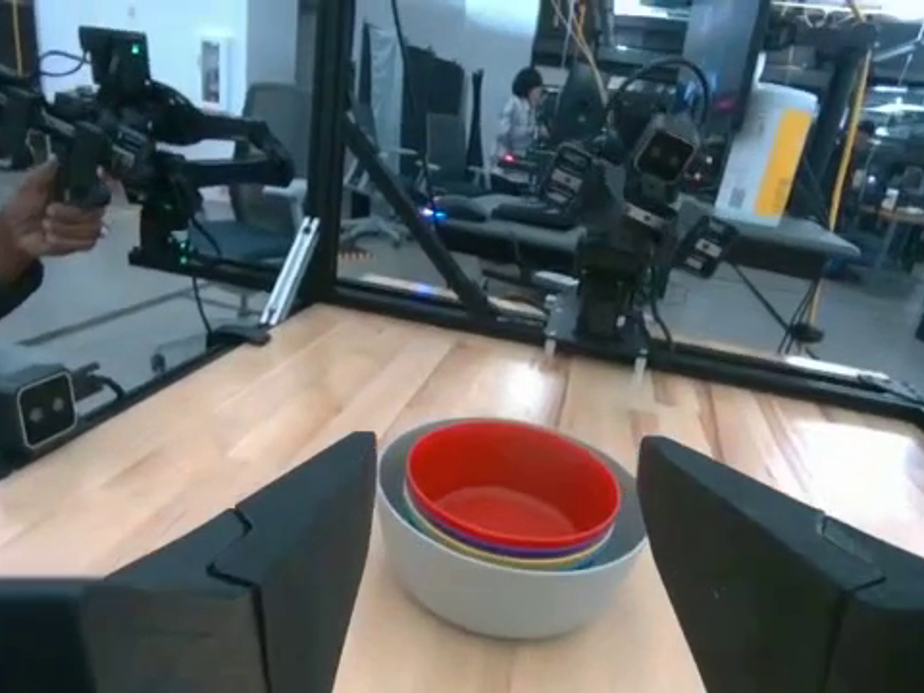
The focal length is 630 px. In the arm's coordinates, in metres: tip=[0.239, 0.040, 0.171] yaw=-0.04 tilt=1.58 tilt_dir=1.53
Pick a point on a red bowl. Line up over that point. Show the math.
Red bowl: pixel (511, 480)
Spot straight below the gripper: below the picture
Error right in the picture ~ 0.046 m
Error up in the picture ~ 0.258 m
Picture right, in the arm's axes = (cos(yaw), sin(yaw)) = (cos(-0.04), sin(-0.04)) = (0.999, -0.040)
Picture up, in the arm's axes = (-sin(yaw), cos(yaw)) = (0.040, 0.999)
Move = error right * picture right + error up * picture up = 0.046 * (0.999, -0.040) + 0.258 * (0.040, 0.999) = (0.056, 0.256) m
New position = tip + move = (0.239, 0.040) + (0.056, 0.256) = (0.295, 0.296) m
Length of the move = sqrt(0.056**2 + 0.256**2) = 0.262 m
Already lined up (within 0.02 m)? 0.262 >= 0.02, so no
